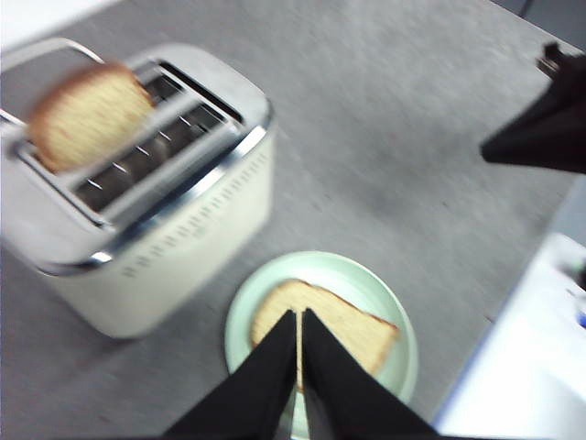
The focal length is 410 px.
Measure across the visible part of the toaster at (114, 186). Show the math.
Real size ≈ 25.3 cm
Opposite edges: (36, 271), (227, 65)
Size in the image = √((227 - 36)² + (271 - 65)²) = 281 px
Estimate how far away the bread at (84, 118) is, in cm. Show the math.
Real size ≈ 10.0 cm
Opposite edges: (37, 150), (139, 82)
Size in the image = √((139 - 37)² + (150 - 82)²) = 123 px
Distance from the camera = focal length · real size / size in the image = 410 · 10.0 / 123 = 33.3 cm
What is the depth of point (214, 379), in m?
0.440
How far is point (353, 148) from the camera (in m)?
0.632
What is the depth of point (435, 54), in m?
0.775
